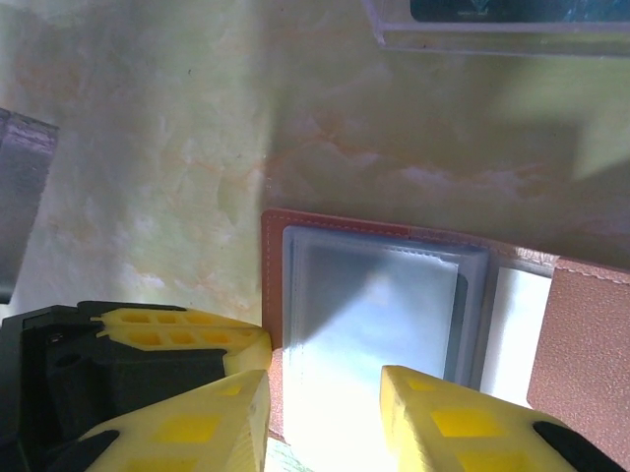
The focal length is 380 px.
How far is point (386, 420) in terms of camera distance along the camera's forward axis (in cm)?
8.7

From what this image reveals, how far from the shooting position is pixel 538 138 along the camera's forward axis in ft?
0.341

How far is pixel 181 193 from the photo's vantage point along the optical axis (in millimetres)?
180

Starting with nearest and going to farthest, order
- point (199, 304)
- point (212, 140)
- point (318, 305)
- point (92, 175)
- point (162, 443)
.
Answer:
1. point (162, 443)
2. point (318, 305)
3. point (212, 140)
4. point (199, 304)
5. point (92, 175)

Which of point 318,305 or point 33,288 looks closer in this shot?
point 318,305

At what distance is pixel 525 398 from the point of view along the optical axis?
4.24 inches

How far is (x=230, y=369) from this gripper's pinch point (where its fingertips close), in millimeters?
43

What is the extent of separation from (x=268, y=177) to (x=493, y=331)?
0.097 metres

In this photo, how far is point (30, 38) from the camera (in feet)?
0.723

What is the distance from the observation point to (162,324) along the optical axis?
0.135 meters

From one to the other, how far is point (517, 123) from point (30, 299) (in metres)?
0.340

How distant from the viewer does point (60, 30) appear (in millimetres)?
204

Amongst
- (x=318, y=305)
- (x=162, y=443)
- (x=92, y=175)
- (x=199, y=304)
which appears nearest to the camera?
(x=162, y=443)

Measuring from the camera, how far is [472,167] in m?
0.114

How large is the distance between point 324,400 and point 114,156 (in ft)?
0.532

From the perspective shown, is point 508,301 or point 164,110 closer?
point 508,301

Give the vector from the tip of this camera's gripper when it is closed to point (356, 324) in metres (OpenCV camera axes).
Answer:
(0.011, -0.007, 0.034)

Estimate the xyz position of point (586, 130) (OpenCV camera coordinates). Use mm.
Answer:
(70, -28, 98)

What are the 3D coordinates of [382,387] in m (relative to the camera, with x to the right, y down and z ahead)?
(0.015, 0.036, 0.091)

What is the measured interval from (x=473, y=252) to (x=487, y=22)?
0.064 m

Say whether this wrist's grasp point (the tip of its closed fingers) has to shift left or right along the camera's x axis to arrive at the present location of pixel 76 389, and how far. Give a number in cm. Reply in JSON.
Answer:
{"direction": "left", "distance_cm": 6.6}

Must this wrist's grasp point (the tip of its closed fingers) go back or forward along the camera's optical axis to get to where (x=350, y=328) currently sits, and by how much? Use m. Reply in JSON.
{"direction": "forward", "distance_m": 0.036}

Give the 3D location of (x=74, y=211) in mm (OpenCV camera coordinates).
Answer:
(-149, -15, 233)

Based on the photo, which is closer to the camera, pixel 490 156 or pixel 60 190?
pixel 490 156

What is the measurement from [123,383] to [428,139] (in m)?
0.113

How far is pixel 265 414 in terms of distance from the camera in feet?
0.288

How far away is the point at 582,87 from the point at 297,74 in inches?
3.44
